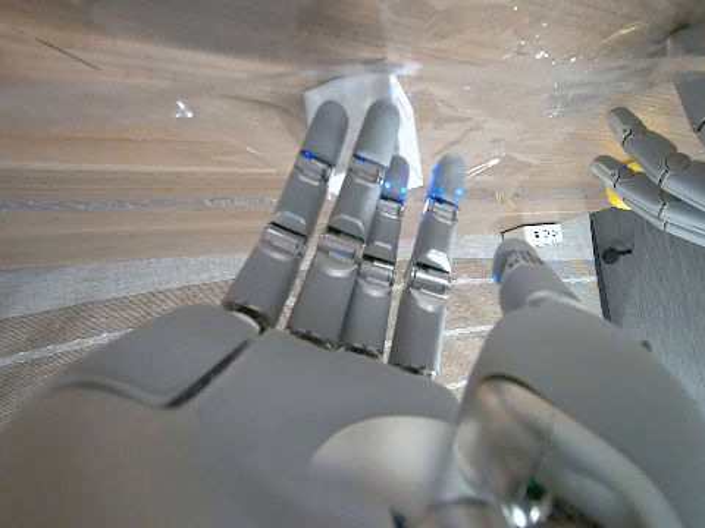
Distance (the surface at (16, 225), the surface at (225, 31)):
32.7 cm
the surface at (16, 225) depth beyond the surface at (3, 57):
18.5 cm
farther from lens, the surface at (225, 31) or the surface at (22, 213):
the surface at (22, 213)
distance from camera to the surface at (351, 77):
18.3 cm
